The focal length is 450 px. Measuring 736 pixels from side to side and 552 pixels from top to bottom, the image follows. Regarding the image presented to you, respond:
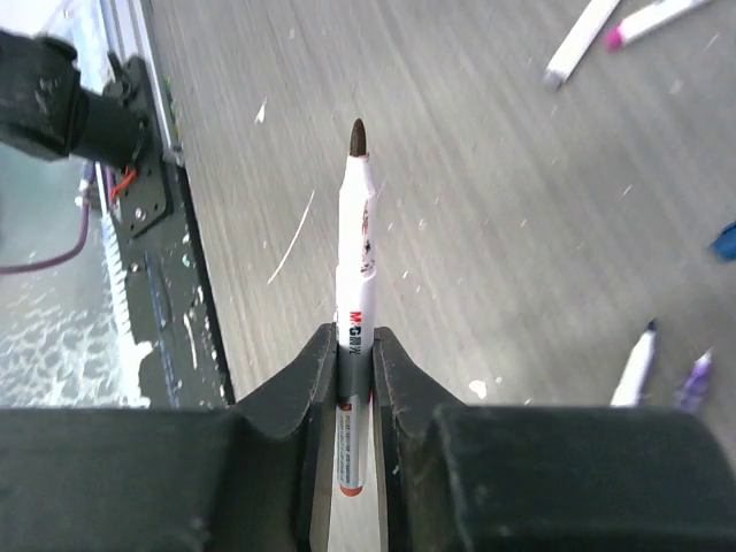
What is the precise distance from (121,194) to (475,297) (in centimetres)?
38.4

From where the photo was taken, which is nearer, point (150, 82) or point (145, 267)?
point (145, 267)

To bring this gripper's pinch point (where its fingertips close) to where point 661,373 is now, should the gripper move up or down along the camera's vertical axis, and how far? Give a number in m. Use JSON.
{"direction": "down", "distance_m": 0.026}

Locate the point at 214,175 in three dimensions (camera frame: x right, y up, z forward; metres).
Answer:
(-0.132, 0.095, 0.403)

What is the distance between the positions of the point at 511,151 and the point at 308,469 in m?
0.240

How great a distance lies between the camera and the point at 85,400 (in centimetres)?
46.9

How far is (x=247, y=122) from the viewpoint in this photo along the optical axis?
387 mm

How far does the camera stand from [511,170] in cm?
26.2

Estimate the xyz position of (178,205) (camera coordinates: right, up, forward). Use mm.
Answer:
(-172, 71, 422)

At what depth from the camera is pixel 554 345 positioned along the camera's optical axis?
0.240 meters

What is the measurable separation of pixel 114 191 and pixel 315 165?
255mm

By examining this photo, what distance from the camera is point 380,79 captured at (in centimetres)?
31.8

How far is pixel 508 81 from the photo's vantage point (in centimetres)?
26.8

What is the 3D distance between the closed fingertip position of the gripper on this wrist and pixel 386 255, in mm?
155

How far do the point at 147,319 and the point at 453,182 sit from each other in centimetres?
31.5

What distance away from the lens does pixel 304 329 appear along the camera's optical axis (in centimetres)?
33.0

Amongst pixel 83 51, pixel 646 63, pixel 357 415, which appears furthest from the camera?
pixel 83 51

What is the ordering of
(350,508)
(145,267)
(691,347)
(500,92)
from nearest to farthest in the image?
(691,347) < (500,92) < (350,508) < (145,267)

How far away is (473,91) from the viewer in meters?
0.280

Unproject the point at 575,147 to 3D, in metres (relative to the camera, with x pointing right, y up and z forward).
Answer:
(0.116, 0.073, 0.244)

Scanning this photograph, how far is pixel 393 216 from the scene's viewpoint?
0.300 m

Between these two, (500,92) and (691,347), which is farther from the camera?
(500,92)

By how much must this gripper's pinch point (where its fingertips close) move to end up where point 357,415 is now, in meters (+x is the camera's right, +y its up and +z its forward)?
(0.001, -0.020, -0.022)

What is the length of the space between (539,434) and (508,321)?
0.231m

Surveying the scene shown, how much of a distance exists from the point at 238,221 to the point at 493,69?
227 mm

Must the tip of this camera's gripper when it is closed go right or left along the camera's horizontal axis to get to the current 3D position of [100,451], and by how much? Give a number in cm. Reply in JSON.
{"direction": "left", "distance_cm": 1.7}

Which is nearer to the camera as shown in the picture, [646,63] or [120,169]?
[646,63]
